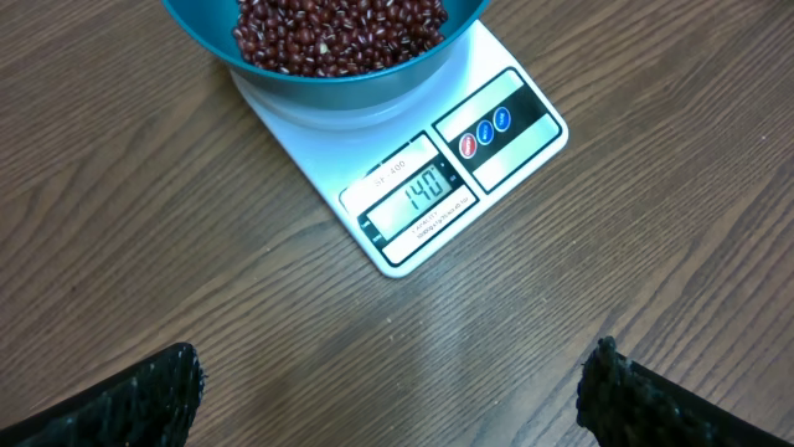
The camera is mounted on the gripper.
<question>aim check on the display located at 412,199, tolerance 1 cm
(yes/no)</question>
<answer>No.</answer>
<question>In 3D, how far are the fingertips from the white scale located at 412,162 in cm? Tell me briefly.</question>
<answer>Close to 16.7 cm.</answer>
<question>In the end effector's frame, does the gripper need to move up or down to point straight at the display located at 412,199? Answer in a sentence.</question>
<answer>You'd move down.</answer>
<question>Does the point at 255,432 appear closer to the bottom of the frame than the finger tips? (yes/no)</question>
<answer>Yes.</answer>
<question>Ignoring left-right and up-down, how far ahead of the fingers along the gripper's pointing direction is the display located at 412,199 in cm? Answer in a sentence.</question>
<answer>That'd be 15.5 cm.</answer>
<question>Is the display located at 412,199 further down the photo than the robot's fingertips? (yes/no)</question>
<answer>No.</answer>
